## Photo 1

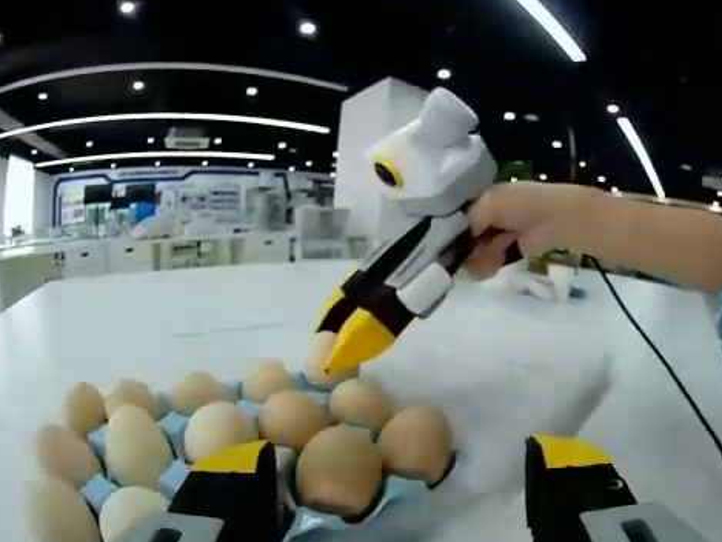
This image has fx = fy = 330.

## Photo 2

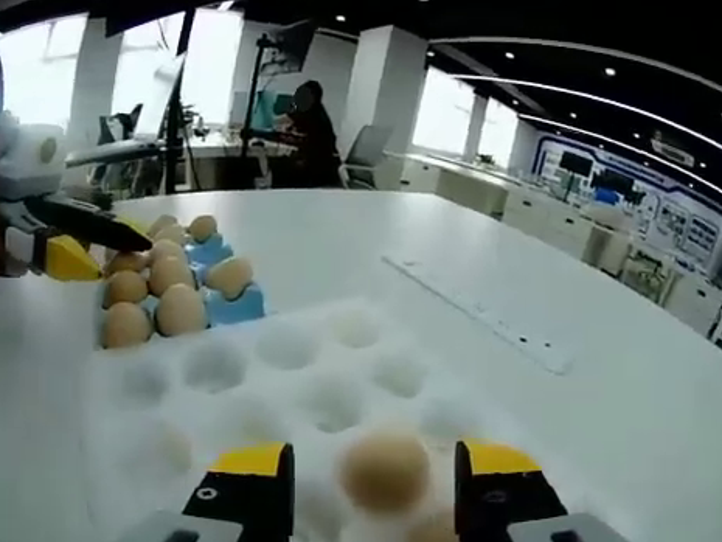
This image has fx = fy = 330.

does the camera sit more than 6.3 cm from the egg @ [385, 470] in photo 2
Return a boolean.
True
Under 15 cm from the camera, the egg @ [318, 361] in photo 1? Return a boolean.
False
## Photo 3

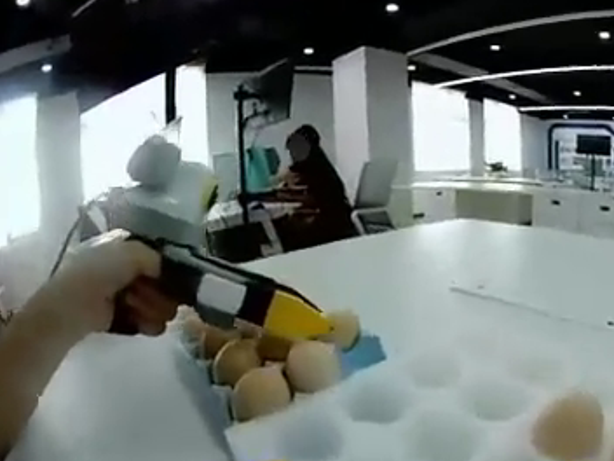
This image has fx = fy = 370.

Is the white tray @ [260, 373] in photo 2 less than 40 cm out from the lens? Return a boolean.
True
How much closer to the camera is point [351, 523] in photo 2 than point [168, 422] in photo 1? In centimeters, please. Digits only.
4
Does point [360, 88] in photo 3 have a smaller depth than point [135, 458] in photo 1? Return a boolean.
False
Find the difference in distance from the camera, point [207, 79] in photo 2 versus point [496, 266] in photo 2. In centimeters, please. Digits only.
295
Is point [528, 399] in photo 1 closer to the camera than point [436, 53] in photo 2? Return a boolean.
True
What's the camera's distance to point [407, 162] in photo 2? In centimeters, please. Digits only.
343
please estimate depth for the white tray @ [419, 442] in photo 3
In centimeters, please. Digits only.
17
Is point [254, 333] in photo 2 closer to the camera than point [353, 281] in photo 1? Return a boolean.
True
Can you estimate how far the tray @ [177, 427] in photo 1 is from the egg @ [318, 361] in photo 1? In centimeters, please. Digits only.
11
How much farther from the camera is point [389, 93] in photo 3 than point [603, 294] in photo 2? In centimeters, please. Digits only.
387
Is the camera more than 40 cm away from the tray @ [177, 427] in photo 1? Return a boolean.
False
